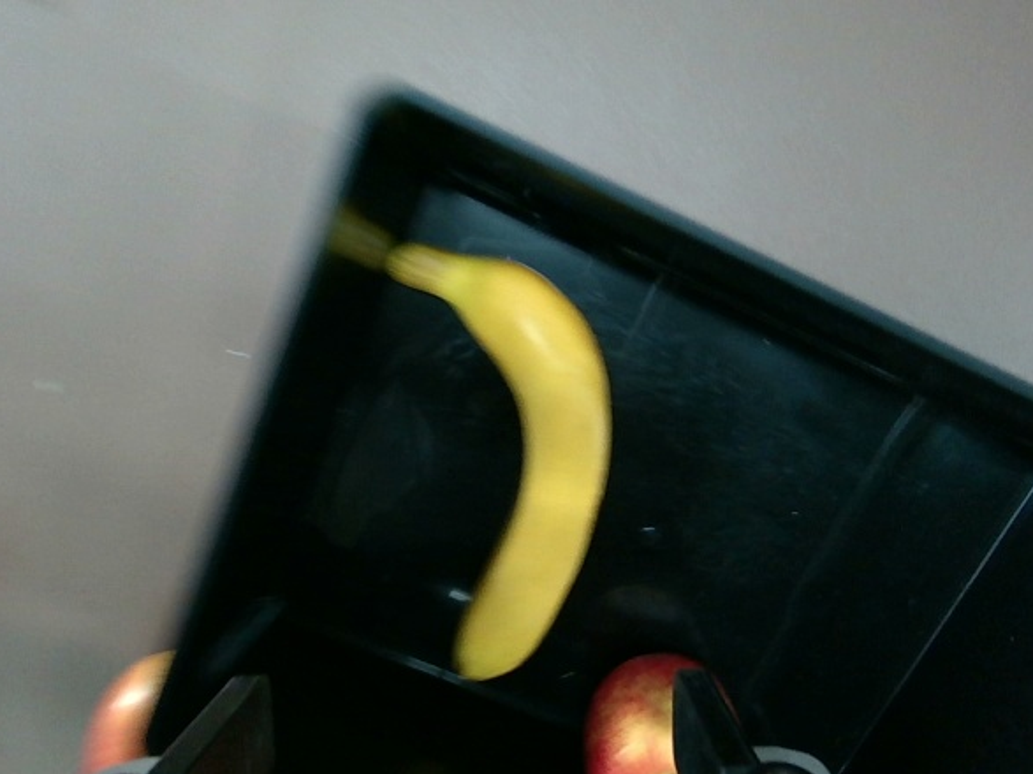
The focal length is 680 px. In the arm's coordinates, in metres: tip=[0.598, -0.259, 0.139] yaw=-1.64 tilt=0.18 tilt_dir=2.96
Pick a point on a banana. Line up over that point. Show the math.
Banana: at (542, 475)
Where the gripper would land: (503, 475)
Gap right in the picture ≈ 0.017 m
Gap up in the picture ≈ 0.012 m
Picture right, in the arm's axes = (cos(yaw), sin(yaw)) = (cos(-1.64), sin(-1.64)) = (-0.069, -0.998)
Picture up, in the arm's axes = (-sin(yaw), cos(yaw)) = (0.998, -0.069)
Move = gap right × picture right + gap up × picture up = 0.017 × (-0.069, -0.998) + 0.012 × (0.998, -0.069) = (0.011, -0.018) m
New position = tip + move = (0.598, -0.259) + (0.011, -0.018) = (0.609, -0.277) m
Length of the move = √(0.011² + (-0.018)²) = 0.021 m
Lined up before the move (within 0.02 m)? 0.021 ≥ 0.02, so no
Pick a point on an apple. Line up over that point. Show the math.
Apple: at (630, 746)
Where the gripper would land: (503, 475)
Gap right in the picture ≈ 0.053 m
Gap up in the picture ≈ -0.100 m
Picture right, in the arm's axes = (cos(yaw), sin(yaw)) = (cos(-1.64), sin(-1.64)) = (-0.069, -0.998)
Picture up, in the arm's axes = (-sin(yaw), cos(yaw)) = (0.998, -0.069)
Move = gap right × picture right + gap up × picture up = 0.053 × (-0.069, -0.998) + (-0.100) × (0.998, -0.069) = (-0.103, -0.046) m
New position = tip + move = (0.598, -0.259) + (-0.103, -0.046) = (0.495, -0.305) m
Length of the move = √((-0.103)² + (-0.046)²) = 0.113 m
Lined up before the move (within 0.02 m)? 0.113 ≥ 0.02, so no
